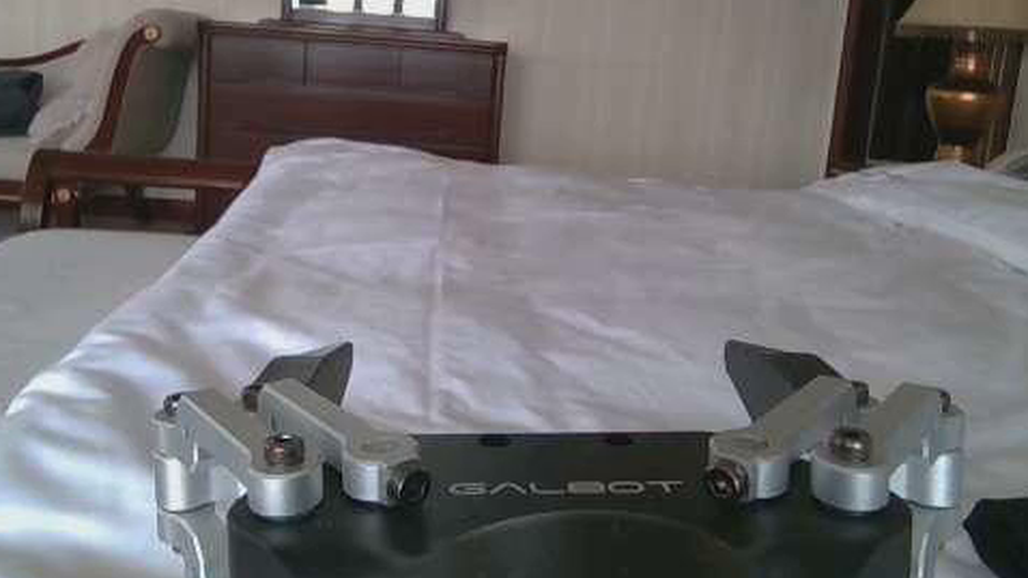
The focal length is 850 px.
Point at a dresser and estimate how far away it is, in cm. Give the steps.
Location: (278, 80)
Edge pixels: (201, 90), (502, 93)
Size in pixels = sqrt((502 - 201)^2 + (93 - 90)^2) = 301 px
Actual size: about 113.6 cm
Depth = focal length * actual size / size in pixels = 850 * 113.6 / 301 = 320.8 cm
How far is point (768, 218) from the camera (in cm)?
140.4
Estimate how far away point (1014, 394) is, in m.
0.742
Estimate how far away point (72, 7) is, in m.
3.560
